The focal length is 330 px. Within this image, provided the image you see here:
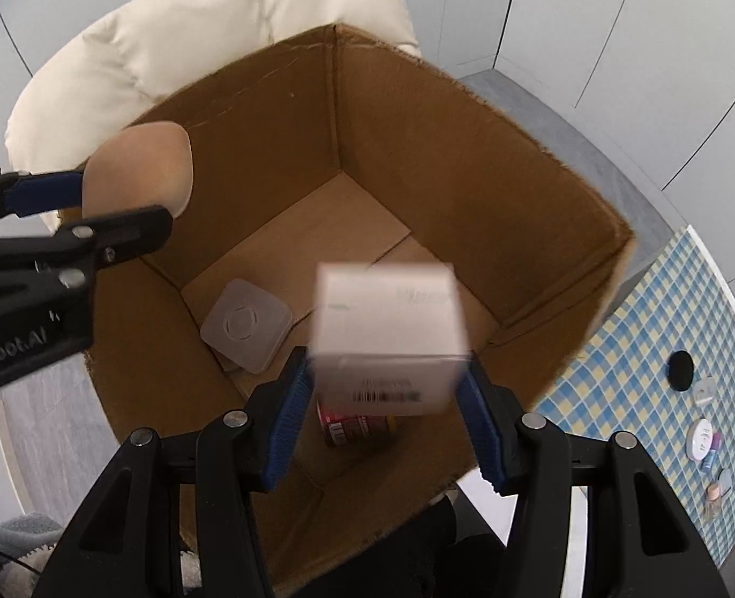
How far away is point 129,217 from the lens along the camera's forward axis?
9.3 centimetres

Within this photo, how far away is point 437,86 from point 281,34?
22.9cm

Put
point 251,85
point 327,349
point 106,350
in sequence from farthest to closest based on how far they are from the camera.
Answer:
point 251,85, point 106,350, point 327,349

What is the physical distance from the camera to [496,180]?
0.215m

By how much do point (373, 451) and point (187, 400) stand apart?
0.173 m

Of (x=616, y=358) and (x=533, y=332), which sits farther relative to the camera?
(x=616, y=358)

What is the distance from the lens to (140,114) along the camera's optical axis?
251 millimetres

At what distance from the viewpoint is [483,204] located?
0.245m

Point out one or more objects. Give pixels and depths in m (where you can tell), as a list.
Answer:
- blurred white carton (388, 325)
- checked tablecloth (642, 352): 0.286 m
- red can (355, 424): 0.265 m
- clear lidded container (246, 327)

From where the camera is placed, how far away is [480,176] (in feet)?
0.740

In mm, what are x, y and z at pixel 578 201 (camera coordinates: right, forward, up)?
(130, 168, 58)

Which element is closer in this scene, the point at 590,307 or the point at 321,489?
the point at 590,307

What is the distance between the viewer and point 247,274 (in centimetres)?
36.9

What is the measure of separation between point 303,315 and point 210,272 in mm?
134

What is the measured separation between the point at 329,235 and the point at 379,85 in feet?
0.606

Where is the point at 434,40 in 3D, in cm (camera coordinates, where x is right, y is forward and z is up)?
(22.4, 86.2, 87.9)

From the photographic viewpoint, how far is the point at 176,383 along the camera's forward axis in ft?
0.667

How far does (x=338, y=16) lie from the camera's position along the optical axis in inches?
10.59
